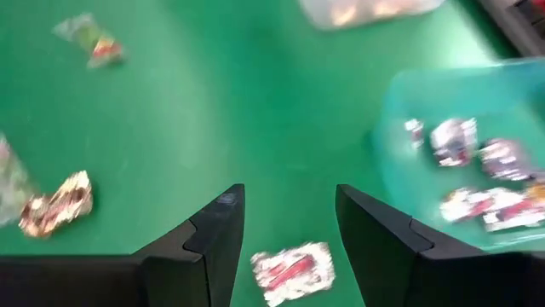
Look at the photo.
[request] sideways + vertical offset from gripper axis to the gold-brown candy at (55,204)
Give it in mm. No need to be exact. Number only. Count right and up as positive.
[reply] (-168, -50)
[request] I need to know whether the silvery-red candy at (293,269) is less than 46 mm from the hand's fingertips. Return a boolean.
[reply] False
[request] Is the gold-brown candy at (55,204) beyond where the jaws end up after a 51 mm advance along their pointing direction? Return a boolean.
[reply] True
